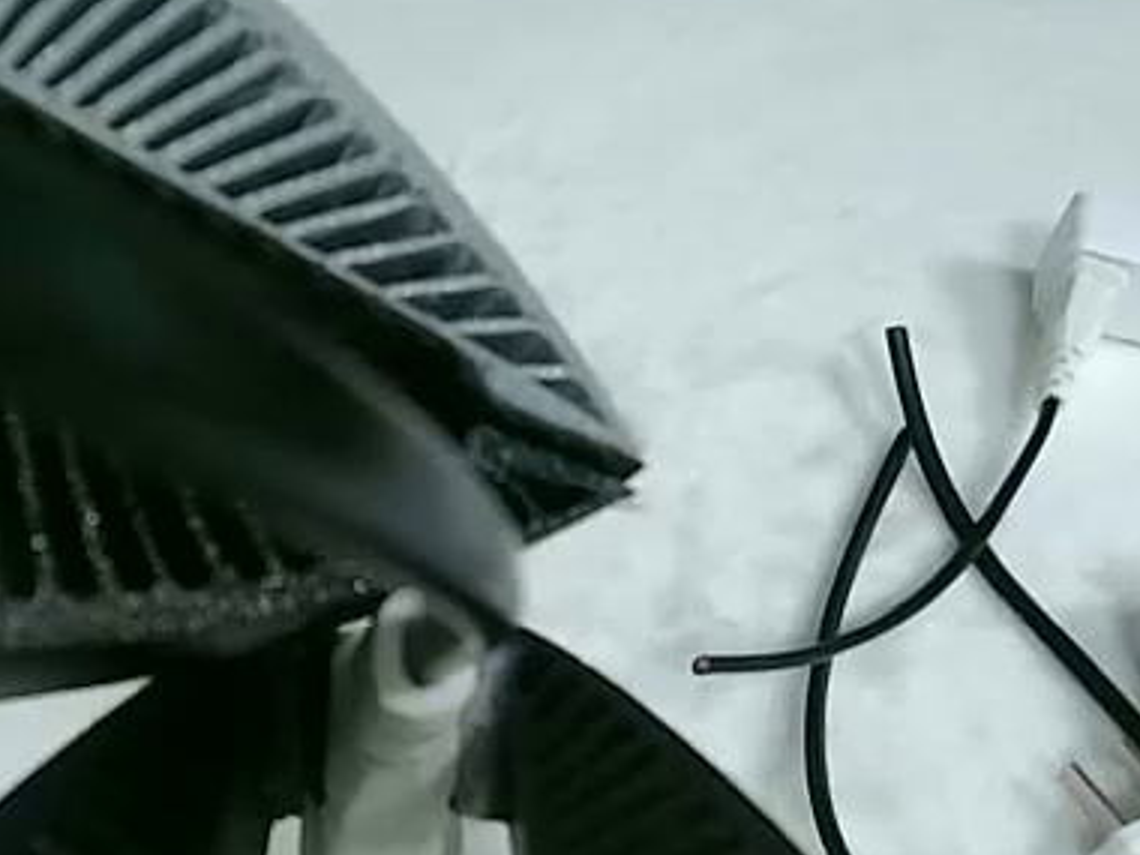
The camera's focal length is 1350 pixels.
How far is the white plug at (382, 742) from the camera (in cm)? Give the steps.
Physical size ≈ 1.2 cm
Edge pixels: (327, 736), (461, 753)
Size in pixels = √((461 - 327)² + (753 - 736)²) = 135 px
Depth = focal length · physical size / size in pixels = 1350 · 1.2 / 135 = 12.0 cm
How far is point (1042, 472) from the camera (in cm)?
31.4
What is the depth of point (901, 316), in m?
0.347
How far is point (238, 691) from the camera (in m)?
0.119
